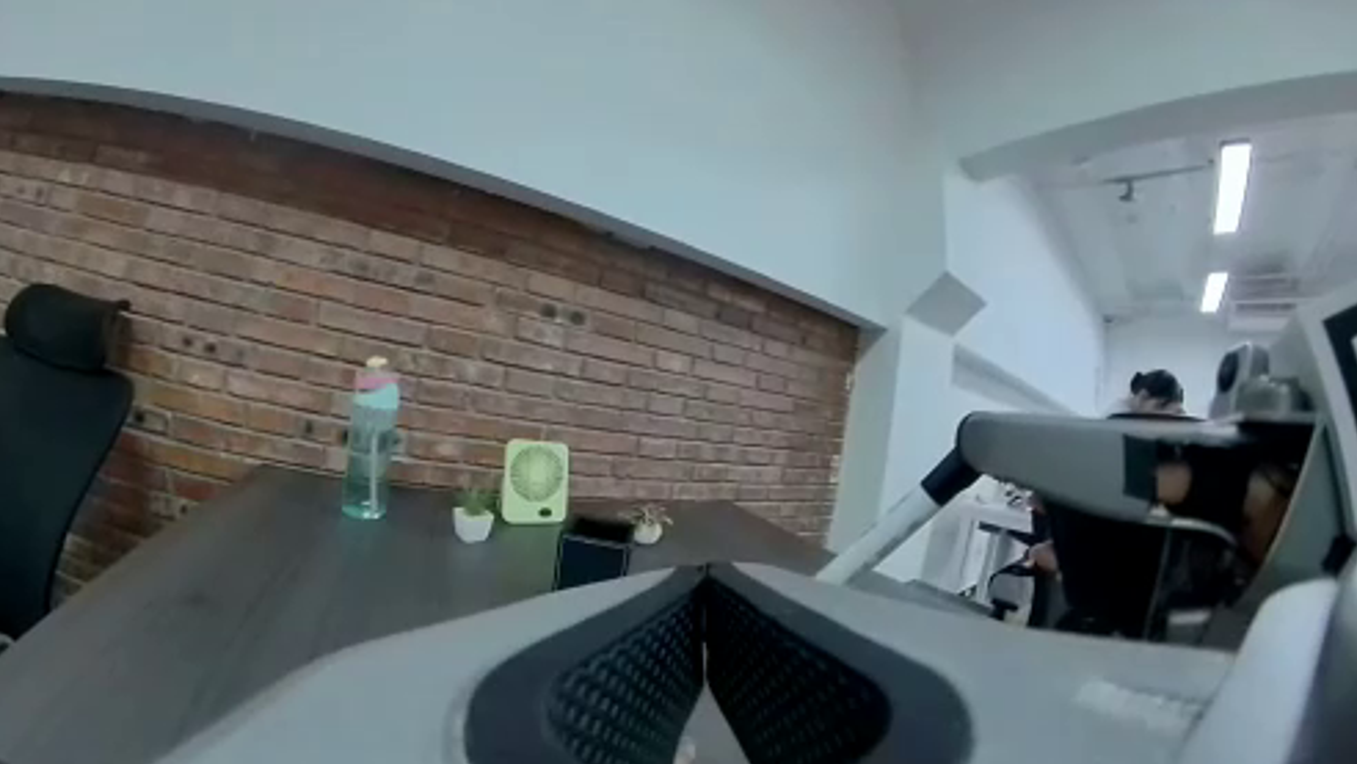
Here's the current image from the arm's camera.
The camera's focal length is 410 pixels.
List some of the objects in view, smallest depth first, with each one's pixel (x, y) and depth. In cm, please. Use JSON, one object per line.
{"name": "teal water bottle", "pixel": [376, 398], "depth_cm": 58.6}
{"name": "small potted plant", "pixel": [473, 517], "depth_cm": 62.5}
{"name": "small potted plant", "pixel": [649, 522], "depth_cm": 77.6}
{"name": "green square fan", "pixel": [536, 473], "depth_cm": 80.1}

